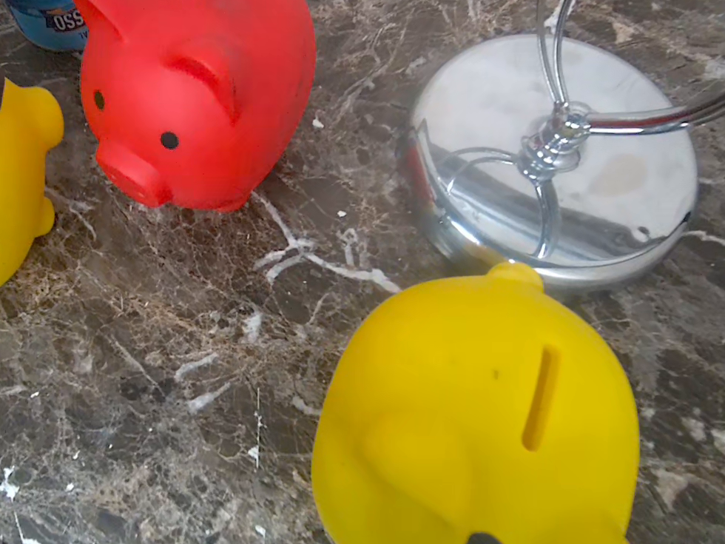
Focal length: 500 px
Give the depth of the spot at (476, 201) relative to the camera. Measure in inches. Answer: 10.9in
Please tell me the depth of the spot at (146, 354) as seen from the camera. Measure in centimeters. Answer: 23.5cm
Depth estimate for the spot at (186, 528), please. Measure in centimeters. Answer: 21.2cm
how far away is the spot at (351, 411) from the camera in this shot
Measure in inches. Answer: 6.7in
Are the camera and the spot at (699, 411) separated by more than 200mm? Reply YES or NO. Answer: YES
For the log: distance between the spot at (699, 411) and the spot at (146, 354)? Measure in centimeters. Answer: 26.4cm
